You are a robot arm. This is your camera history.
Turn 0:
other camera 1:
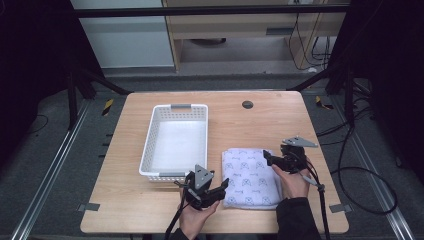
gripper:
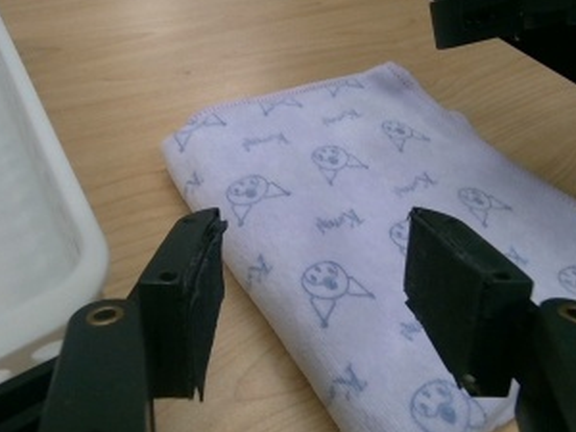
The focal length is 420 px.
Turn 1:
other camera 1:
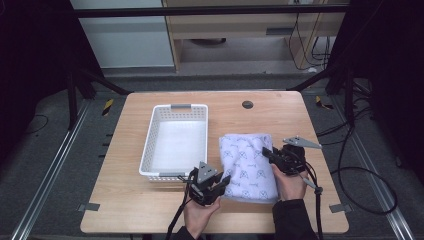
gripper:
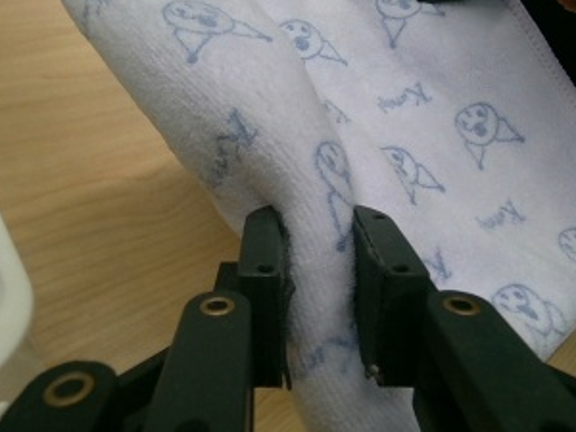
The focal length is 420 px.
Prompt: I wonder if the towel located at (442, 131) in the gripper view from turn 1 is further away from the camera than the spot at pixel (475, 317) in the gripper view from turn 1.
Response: Yes.

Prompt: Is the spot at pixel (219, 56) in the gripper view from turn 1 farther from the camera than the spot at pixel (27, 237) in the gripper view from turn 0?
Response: No.

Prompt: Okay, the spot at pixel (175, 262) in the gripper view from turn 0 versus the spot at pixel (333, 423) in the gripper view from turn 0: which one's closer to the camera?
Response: spot at pixel (175, 262) in the gripper view from turn 0

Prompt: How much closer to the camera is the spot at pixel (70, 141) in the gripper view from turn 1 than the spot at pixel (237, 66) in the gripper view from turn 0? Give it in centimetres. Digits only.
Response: 8.4

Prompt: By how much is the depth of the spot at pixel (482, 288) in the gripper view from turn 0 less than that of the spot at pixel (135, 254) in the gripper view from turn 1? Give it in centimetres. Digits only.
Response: 12.5

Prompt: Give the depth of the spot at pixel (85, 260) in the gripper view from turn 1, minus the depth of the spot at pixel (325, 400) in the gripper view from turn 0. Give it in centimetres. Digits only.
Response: 3.4

